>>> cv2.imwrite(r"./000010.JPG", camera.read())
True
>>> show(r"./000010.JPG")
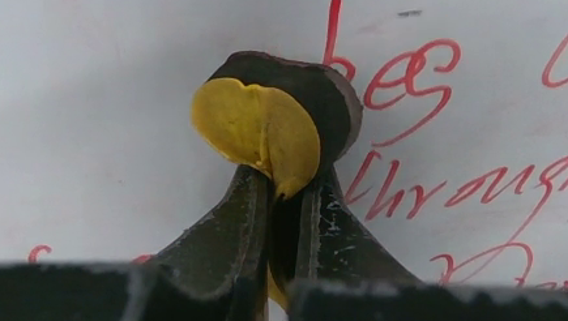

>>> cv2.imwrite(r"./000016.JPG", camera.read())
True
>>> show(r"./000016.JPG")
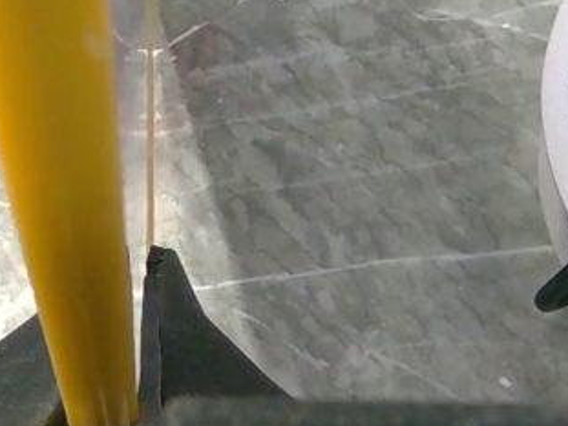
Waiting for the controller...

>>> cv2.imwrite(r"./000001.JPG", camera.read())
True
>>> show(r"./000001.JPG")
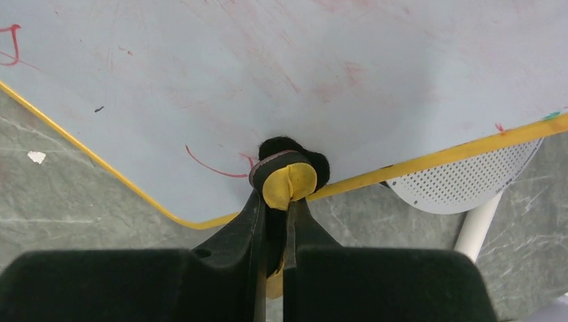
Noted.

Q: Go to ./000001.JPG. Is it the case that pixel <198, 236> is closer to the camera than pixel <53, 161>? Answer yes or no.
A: no
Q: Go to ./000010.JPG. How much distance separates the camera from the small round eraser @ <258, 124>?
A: 0.121m
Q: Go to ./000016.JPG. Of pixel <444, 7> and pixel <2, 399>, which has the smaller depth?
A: pixel <2, 399>
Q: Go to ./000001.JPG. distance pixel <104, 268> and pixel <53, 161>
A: 0.230m
